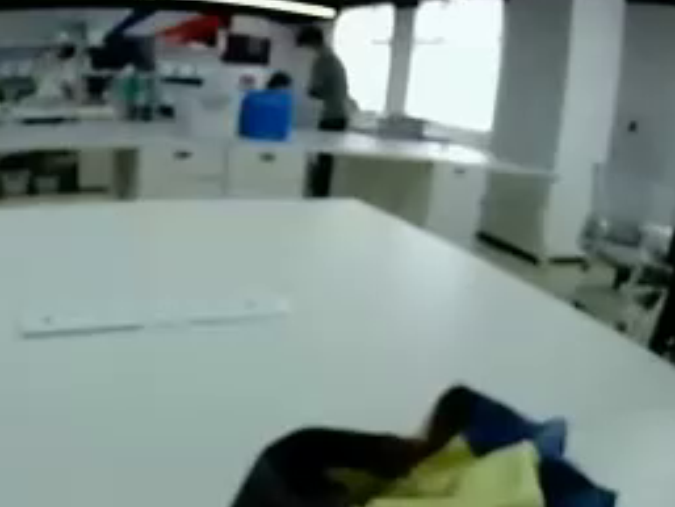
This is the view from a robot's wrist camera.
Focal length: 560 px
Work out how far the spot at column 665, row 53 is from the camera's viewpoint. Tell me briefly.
In camera coordinates, the spot at column 665, row 53 has a depth of 401.4 centimetres.
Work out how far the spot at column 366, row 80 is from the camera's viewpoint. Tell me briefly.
In camera coordinates, the spot at column 366, row 80 has a depth of 607.6 centimetres.
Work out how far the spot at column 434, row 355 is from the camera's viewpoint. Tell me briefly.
In camera coordinates, the spot at column 434, row 355 has a depth of 56.3 centimetres.
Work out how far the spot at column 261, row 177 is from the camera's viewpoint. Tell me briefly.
In camera coordinates, the spot at column 261, row 177 has a depth of 252.7 centimetres.
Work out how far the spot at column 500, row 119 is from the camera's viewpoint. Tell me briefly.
In camera coordinates, the spot at column 500, row 119 has a depth of 438.4 centimetres.
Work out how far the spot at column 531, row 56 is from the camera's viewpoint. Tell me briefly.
In camera coordinates, the spot at column 531, row 56 has a depth of 404.2 centimetres.
